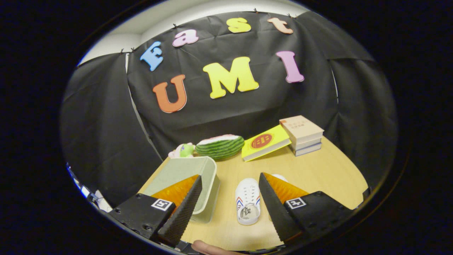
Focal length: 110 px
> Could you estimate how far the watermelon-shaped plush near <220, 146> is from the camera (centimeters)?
Roughly 61.0cm from the viewpoint.
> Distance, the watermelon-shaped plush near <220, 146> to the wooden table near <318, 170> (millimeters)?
Somewhere around 525mm.
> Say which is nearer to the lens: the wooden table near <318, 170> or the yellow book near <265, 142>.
The wooden table is closer.
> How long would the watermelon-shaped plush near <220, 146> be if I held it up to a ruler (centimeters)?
29.2cm end to end.
